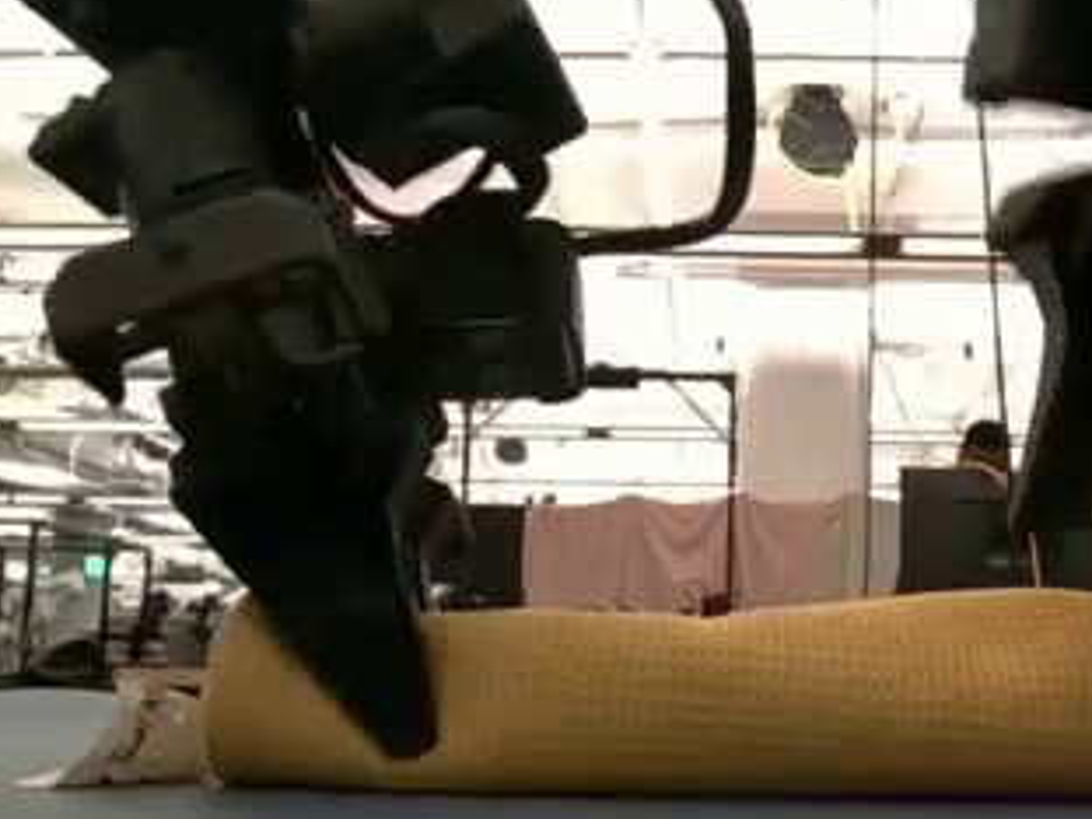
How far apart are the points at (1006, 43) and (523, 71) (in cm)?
13.0
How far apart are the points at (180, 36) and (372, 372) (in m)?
0.13
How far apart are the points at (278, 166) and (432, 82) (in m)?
0.05
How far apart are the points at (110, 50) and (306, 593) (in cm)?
18.3
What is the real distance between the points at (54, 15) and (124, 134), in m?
0.04
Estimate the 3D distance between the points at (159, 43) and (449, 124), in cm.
9.5
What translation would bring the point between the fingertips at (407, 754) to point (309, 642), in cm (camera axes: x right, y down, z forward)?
-2.1, -2.8, -0.8
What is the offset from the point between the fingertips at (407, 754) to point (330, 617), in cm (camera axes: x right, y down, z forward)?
-1.6, -3.3, -0.8
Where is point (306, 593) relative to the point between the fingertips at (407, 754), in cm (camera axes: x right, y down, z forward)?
-2.3, -3.9, -0.6
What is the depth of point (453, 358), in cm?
30.7
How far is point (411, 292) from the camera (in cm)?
28.8
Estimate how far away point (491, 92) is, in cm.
30.9
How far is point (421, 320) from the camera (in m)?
0.29
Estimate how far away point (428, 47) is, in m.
0.30
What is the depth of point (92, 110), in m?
0.32
